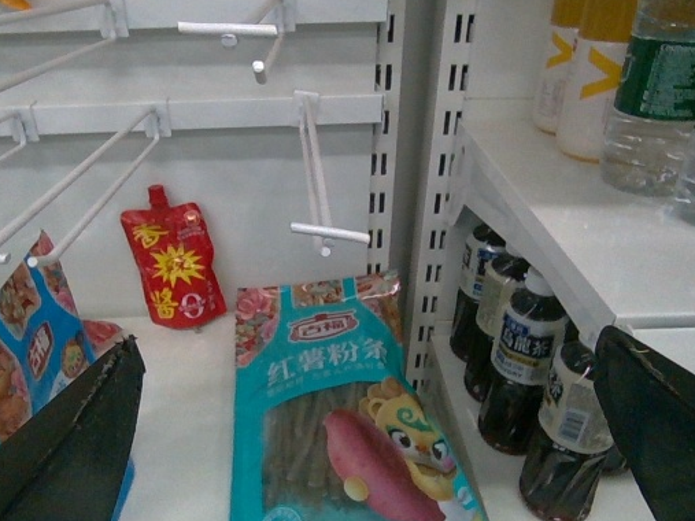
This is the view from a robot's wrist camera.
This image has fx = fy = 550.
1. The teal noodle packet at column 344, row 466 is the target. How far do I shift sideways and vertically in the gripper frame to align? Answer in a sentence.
The in-plane displacement from the gripper axis to the teal noodle packet at column 344, row 466 amounts to 17 mm right and 312 mm down.
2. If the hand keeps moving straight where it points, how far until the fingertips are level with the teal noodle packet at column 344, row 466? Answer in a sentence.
Along where the gripper points, the separation between its tips and the teal noodle packet at column 344, row 466 is 215 mm.
